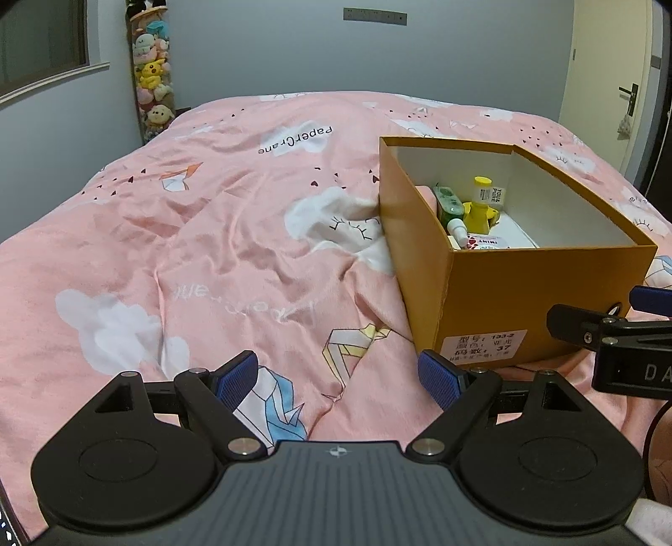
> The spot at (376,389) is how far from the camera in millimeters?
242 mm
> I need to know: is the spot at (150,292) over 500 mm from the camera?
No
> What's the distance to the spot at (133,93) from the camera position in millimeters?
1487 mm
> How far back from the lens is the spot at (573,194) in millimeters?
275 mm
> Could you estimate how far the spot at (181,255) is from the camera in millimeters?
348 mm
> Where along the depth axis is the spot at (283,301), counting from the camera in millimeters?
312 mm
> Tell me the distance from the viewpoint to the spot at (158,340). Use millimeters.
250 mm
